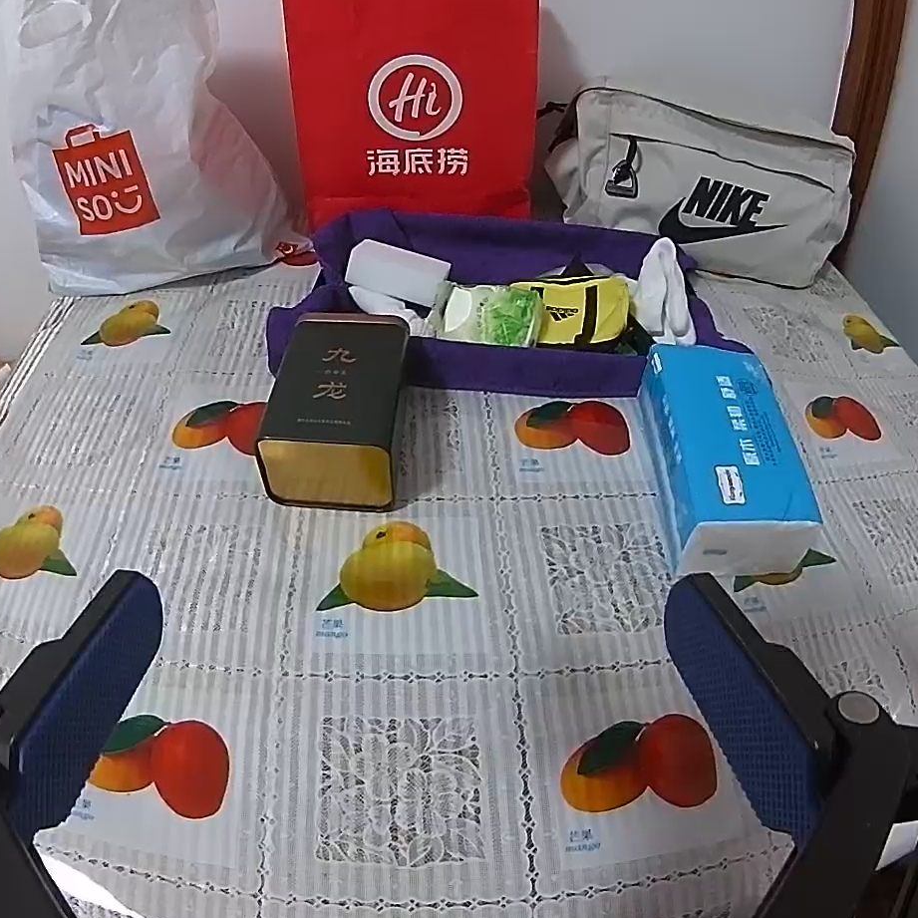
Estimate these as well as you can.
Question: Cropping slivers off the image's upper edge, which object is lost sooner, the white block at pixel column 397, row 272 or the blue tissue pack?
Answer: the white block

Question: Sweeping across the picture rightward, which of the white block at pixel column 397, row 272 or the blue tissue pack gets touched first?
Answer: the white block

Question: If the white sock at pixel column 666, row 290 were shoved straight toward the green packet at pixel column 491, row 315, which way would it slide in the camera's view, right or left?
Answer: left

Question: If something struck the grey Nike bag at pixel column 709, row 190 on its right as seen in the photo, would the grey Nike bag at pixel column 709, row 190 move toward the edge or the middle of the frame?
Answer: the middle

Question: From the camera's view, which side of the yellow-black pouch should you push, right or left, to slide it toward the blue tissue pack?
Answer: left

Question: From the camera's viewpoint, on which side of the white block at pixel column 397, row 272 is the white sock at pixel column 666, row 290 not located: right or left?
Answer: left

